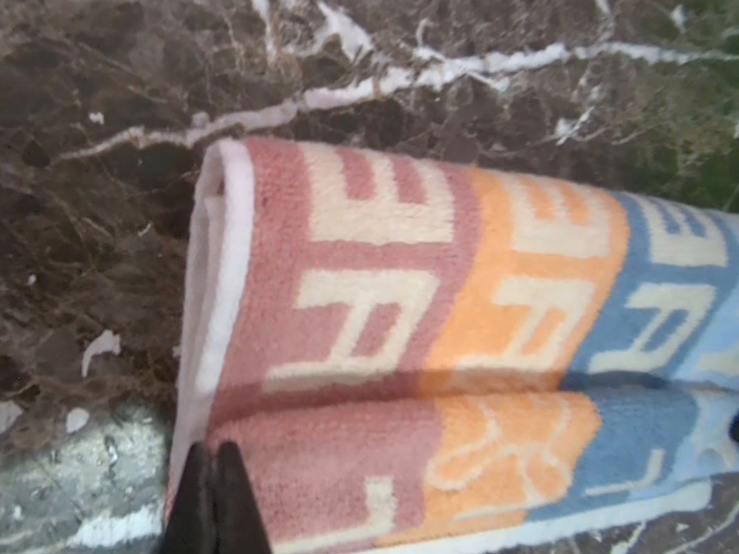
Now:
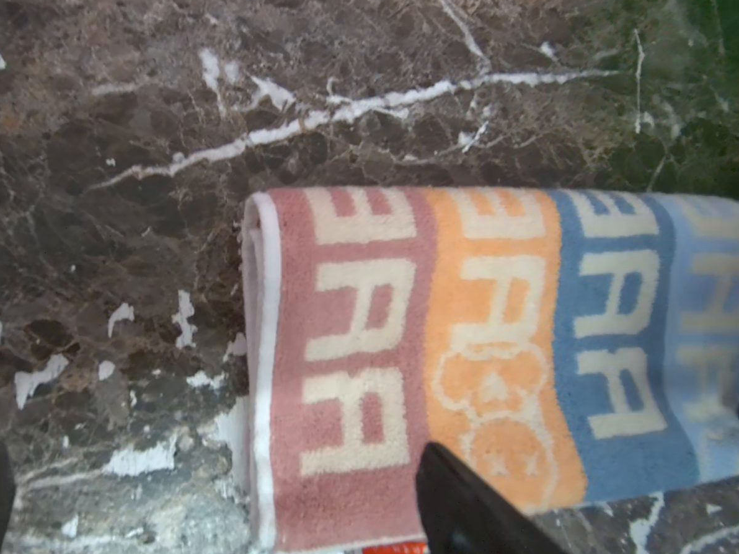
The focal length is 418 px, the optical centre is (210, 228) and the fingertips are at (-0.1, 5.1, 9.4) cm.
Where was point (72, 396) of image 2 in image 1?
[26, 455]
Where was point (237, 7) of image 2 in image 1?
out of view
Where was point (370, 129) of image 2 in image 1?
[459, 103]
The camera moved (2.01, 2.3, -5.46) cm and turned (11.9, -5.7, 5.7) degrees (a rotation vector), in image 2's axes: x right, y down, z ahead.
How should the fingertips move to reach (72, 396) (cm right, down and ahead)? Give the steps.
Same point in image 1: (26, 455)
Lens distortion: small
Without the rotation = (26, 455) rotated by (-11.9, 5.7, -5.7) degrees = (80, 590)
Parallax in y = 590 − 396 = 194 px
Pixels from centre = 590 − 228 = 362 px
Depth = (focal length × move down − pixels from centre × move ahead) / parallax = (418 × 2.3 − 362 × (-5.46)) / 194 = (961.4 − (-1976.52)) / 194 = 2937.92 / 194 = 15.1 cm
Right of the camera ≈ -5.0 cm
Down from the camera ≈ 5.7 cm
From the fingertips = (right, down, depth) − fingertips = (-5.0, 5.7, 15.1) − (-0.1, 5.1, 9.4) = (-4.9, 0.6, 5.7) cm
If I closed now, would that point be between the fingertips? no
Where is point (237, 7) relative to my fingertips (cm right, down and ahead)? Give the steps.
Same point in image 1: out of view, so can't triangulate
Depth ≈ 18.0 cm
Right of the camera ≈ 1.1 cm
Down from the camera ≈ -8.9 cm
From the fingertips = (right, down, depth) − fingertips = (1.1, -8.9, 18.0) − (-0.1, 5.1, 9.4) = (1.2, -14.0, 8.6) cm
If I closed now, would that point be between the fingertips? no
